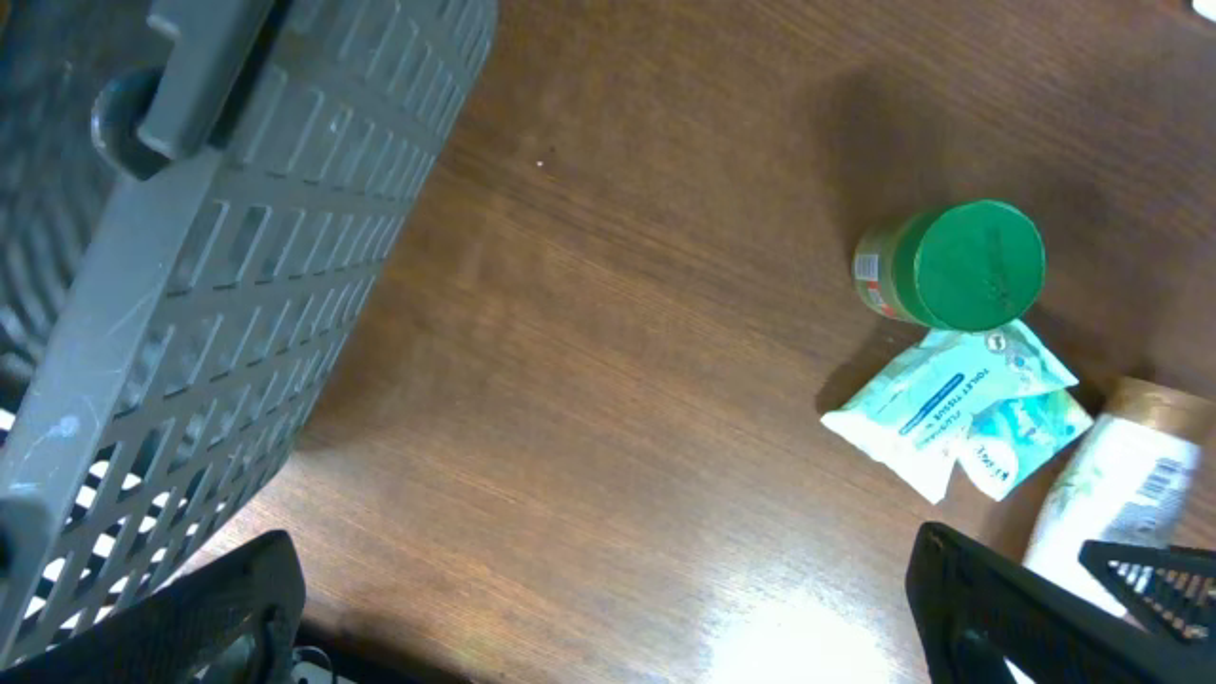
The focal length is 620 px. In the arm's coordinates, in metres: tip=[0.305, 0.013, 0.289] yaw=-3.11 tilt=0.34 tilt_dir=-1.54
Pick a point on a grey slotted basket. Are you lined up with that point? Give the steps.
Grey slotted basket: pixel (242, 244)
Going straight down, the gripper lands at: (608, 343)
Offset right in the image ≈ -0.109 m
Offset up in the image ≈ 0.051 m
Image right, in the arm's axes = (cos(yaw), sin(yaw)) = (cos(-3.11), sin(-3.11)) = (-1.000, -0.032)
Image up, in the arm's axes = (-sin(yaw), cos(yaw)) = (0.032, -1.000)
Move = offset right × image right + offset up × image up = -0.109 × (-1.000, -0.032) + 0.051 × (0.032, -1.000) = (0.111, -0.048) m
New position = tip + move = (0.305, 0.013) + (0.111, -0.048) = (0.416, -0.035) m
Length of the move = √(0.111² + (-0.048)²) = 0.121 m
Lined up (within 0.02 m)? 0.121 ≥ 0.02, so no
